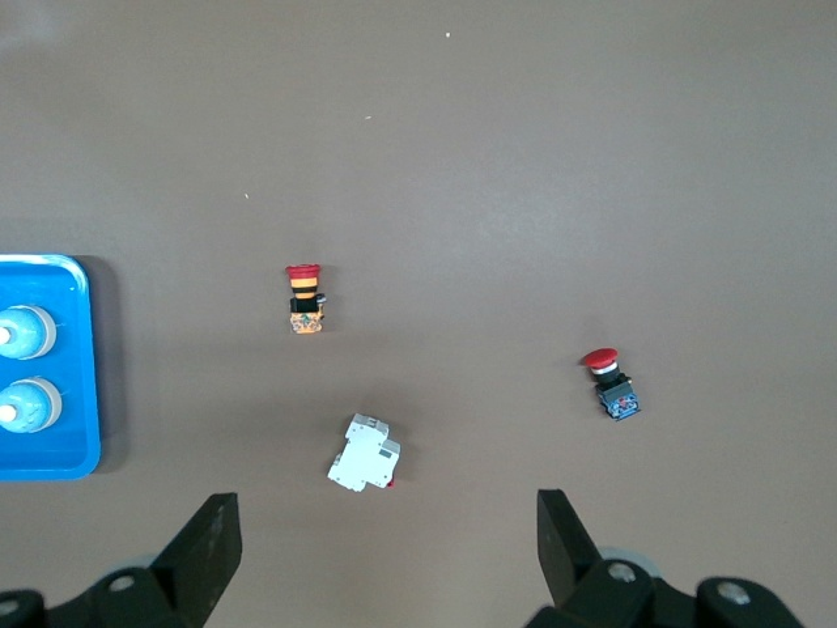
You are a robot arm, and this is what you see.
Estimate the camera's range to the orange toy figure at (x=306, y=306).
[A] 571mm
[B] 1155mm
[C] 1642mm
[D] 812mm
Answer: [A]
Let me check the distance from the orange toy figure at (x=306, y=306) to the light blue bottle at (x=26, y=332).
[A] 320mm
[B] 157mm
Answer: [A]
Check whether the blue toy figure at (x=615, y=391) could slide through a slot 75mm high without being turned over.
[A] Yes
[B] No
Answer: [A]
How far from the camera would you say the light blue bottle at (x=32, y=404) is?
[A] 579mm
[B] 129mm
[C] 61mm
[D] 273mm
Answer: [A]
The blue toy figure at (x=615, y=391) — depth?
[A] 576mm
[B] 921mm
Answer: [A]
